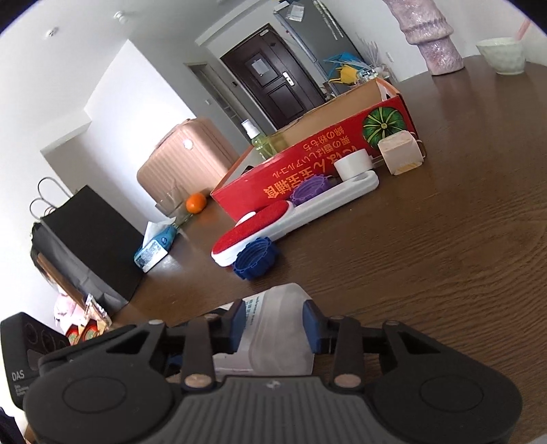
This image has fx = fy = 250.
Query: distance from camera to point (339,210)? Measure in cm.
Result: It's about 27.8 cm away.
Query: Estimate how far from the lens the dark door is. Measure in cm.
Result: Roughly 410.7 cm.
Query: The orange located at (196,202) is how far from point (377,121)? Measure in cm.
Result: Close to 56.9 cm.
Query: Could you estimate how far point (70,268) is from the camera? Measure in cm.
Result: I'd estimate 51.9 cm.
